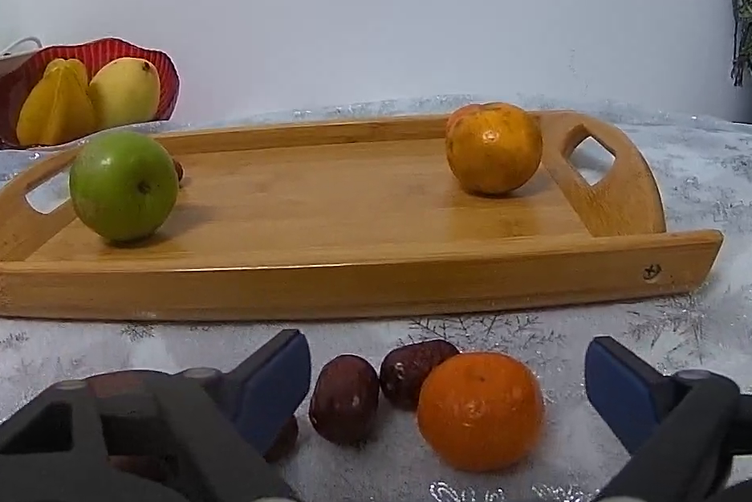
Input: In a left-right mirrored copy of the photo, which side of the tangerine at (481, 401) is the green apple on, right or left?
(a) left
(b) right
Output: (b) right
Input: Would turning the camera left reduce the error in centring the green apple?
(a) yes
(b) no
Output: (a) yes
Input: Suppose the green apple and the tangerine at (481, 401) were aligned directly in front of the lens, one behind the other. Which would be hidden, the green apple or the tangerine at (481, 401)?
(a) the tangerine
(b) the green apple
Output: (b) the green apple
